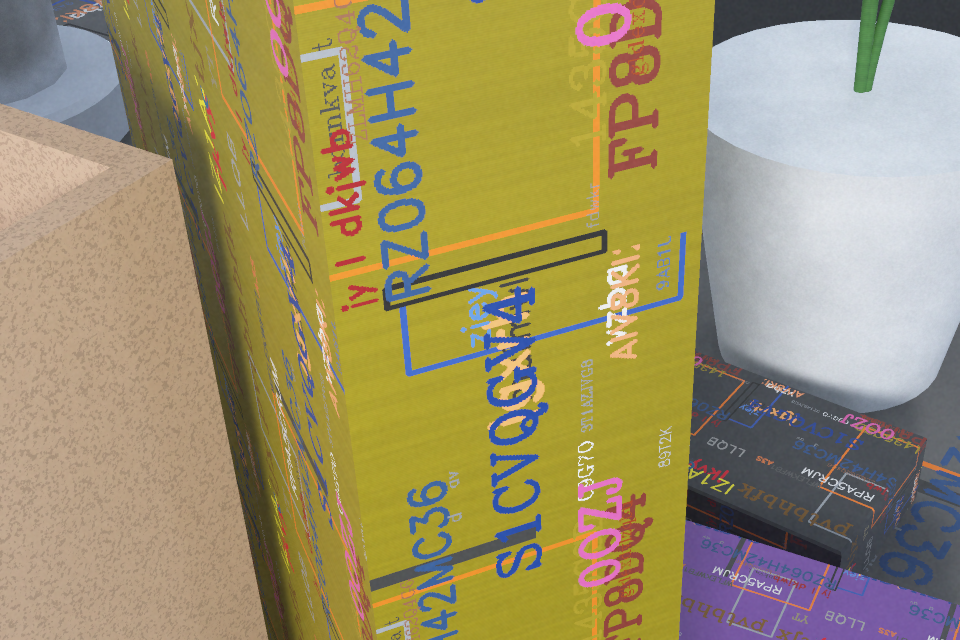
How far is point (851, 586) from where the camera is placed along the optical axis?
1.223 feet

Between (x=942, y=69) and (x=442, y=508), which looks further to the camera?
(x=942, y=69)

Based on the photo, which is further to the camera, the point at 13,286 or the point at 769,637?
the point at 769,637

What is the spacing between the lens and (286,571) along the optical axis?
301 millimetres

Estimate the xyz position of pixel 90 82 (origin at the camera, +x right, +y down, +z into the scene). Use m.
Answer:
(-0.197, -0.120, 0.690)

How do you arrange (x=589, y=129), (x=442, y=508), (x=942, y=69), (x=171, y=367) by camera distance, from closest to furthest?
(x=589, y=129) → (x=442, y=508) → (x=171, y=367) → (x=942, y=69)

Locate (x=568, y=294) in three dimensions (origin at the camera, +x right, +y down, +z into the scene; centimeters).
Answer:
(1.2, -0.3, 18.4)

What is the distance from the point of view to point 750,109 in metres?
0.468

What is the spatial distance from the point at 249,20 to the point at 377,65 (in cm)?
2.7

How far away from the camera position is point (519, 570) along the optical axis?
8.25 inches

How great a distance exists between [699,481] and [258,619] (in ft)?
0.625

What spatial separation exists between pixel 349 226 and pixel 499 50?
0.091 ft

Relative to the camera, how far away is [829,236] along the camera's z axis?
0.448m

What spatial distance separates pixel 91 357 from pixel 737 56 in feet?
1.108

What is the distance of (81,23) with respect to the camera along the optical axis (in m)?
0.843

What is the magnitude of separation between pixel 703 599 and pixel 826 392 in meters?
0.152

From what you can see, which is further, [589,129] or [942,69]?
[942,69]

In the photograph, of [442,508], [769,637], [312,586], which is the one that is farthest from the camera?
[769,637]

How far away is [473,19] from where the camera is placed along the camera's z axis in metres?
0.156

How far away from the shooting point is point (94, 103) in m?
0.678

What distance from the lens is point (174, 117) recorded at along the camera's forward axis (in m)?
0.279

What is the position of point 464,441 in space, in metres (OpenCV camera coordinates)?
(-0.002, 0.017, 0.191)

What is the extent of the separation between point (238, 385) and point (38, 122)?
7.8cm
